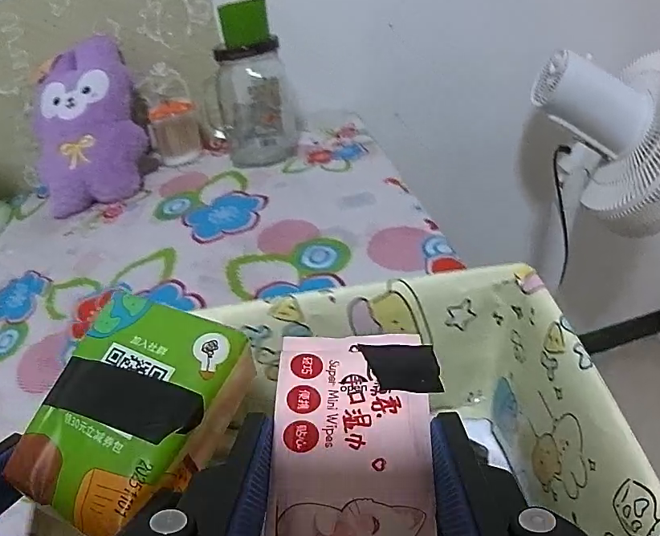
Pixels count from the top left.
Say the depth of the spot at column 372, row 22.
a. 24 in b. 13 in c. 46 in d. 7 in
a.
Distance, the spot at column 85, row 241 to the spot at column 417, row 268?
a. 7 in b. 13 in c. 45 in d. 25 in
b.
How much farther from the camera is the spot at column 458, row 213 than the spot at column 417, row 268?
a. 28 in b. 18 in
b.
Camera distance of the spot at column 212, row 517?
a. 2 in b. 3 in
b.
